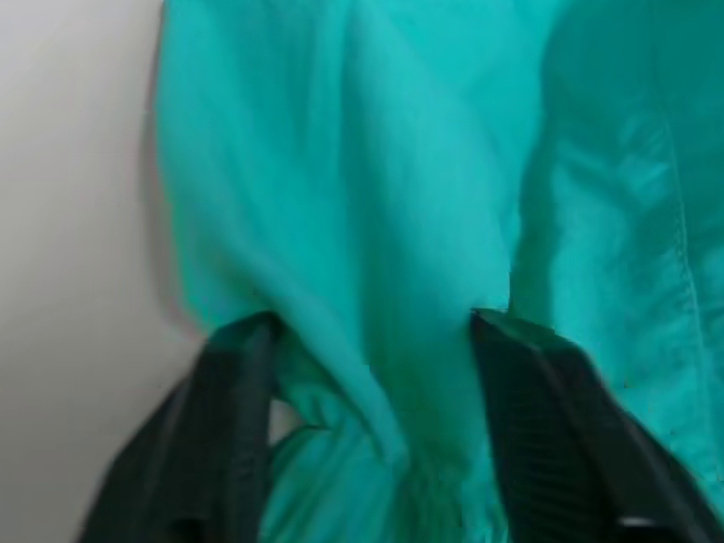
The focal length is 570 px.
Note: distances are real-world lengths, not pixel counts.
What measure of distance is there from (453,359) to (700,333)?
5.3cm

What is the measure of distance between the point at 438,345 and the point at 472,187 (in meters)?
0.033

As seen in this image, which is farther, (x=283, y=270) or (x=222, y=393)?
(x=283, y=270)

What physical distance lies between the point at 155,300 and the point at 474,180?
6.7 cm

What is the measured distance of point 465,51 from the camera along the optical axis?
0.136 metres

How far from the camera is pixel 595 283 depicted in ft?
0.391

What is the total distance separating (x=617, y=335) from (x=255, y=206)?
0.076m

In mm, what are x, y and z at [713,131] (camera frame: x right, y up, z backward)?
(74, 30, -120)

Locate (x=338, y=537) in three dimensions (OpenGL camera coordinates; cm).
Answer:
(-0.4, -4.3, -9.2)

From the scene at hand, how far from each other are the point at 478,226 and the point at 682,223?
47 mm

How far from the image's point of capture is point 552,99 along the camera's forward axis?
144 millimetres

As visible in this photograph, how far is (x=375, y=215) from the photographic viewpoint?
103mm

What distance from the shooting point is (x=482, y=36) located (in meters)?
0.140

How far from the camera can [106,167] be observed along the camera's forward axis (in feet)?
0.406

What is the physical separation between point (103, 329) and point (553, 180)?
4.02 inches

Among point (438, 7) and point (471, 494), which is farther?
point (438, 7)

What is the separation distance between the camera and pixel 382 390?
0.100 meters

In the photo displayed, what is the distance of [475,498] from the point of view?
94mm

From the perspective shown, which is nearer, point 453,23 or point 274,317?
point 274,317

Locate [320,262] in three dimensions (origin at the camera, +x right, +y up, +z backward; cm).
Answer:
(-0.8, 0.2, -10.4)

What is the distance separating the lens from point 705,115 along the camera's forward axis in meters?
0.122
